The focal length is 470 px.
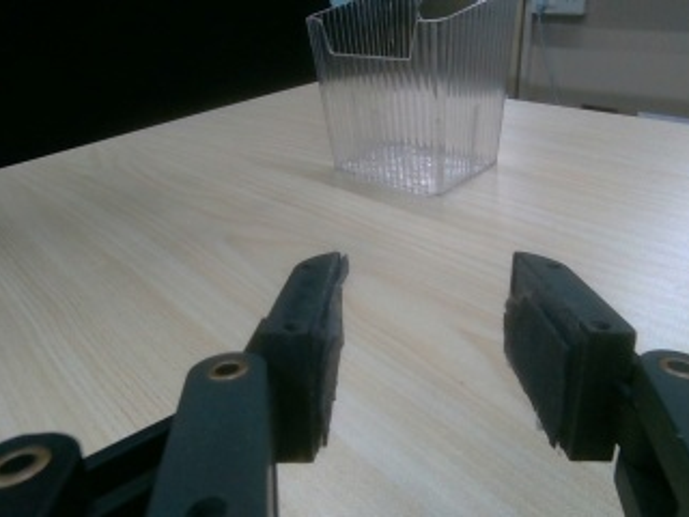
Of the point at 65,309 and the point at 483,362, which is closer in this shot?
the point at 483,362

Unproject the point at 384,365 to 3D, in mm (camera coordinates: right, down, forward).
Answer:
(16, 42, 186)

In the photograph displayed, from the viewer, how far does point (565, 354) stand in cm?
6.9

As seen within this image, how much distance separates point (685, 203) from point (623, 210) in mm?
40

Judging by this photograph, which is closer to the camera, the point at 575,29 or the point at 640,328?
the point at 640,328

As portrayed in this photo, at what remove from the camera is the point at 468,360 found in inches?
7.17

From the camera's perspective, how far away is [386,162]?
1.049 ft

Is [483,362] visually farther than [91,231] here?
No

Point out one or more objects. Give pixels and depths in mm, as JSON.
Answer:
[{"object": "box", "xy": [414, 91], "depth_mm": 273}]

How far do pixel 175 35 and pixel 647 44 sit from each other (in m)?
1.276

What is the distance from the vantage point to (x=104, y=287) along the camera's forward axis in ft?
0.846

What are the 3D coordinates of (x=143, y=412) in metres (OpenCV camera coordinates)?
(-0.075, 0.058, 0.182)

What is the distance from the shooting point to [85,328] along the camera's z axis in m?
0.230

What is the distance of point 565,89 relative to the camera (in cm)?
146.2

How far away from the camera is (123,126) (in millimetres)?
575

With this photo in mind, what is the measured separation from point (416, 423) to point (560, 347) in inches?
3.97

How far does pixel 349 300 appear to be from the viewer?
0.736 ft

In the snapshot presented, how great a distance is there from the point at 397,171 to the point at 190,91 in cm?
40.2
